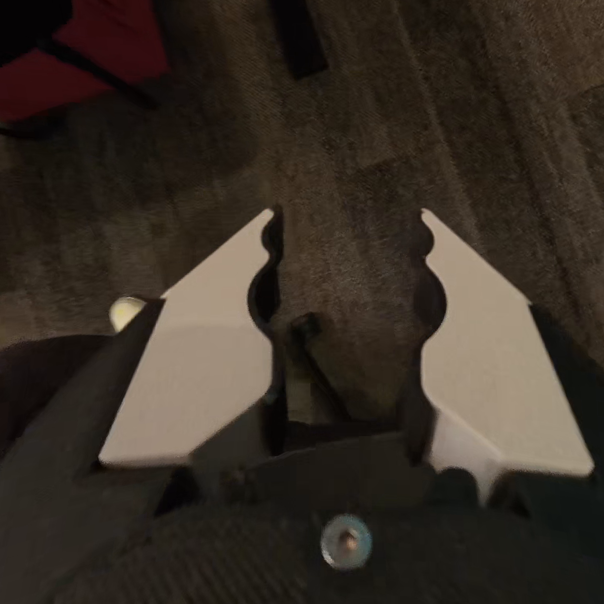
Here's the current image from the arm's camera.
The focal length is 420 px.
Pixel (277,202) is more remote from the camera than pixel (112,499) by 855 millimetres.
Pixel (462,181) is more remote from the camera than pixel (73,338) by 385 millimetres.
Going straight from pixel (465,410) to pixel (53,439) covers 64 millimetres.
